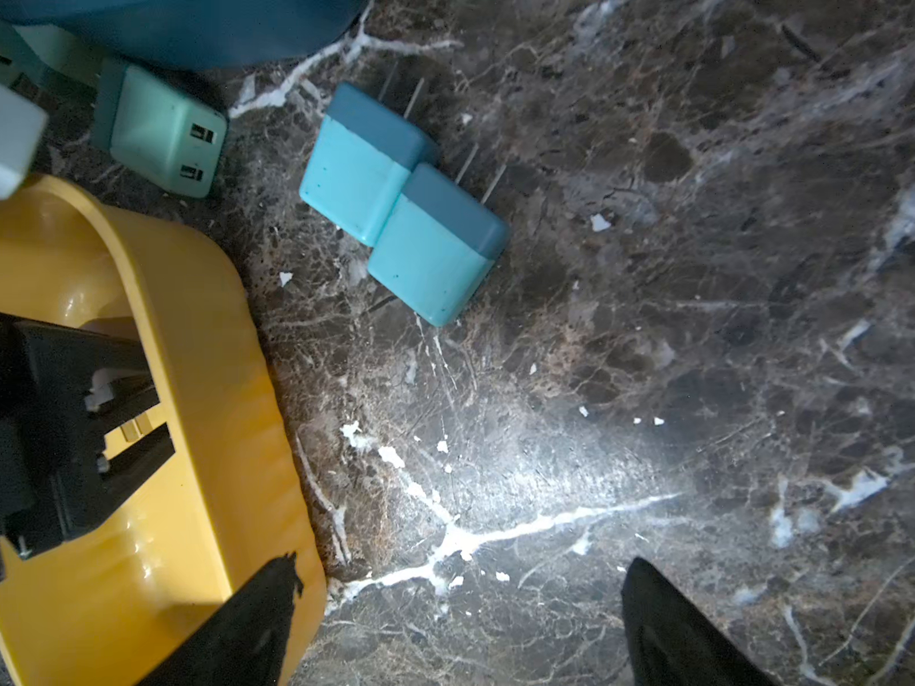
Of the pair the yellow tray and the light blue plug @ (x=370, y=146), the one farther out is the yellow tray.
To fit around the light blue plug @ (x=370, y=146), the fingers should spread 3.9 centimetres.
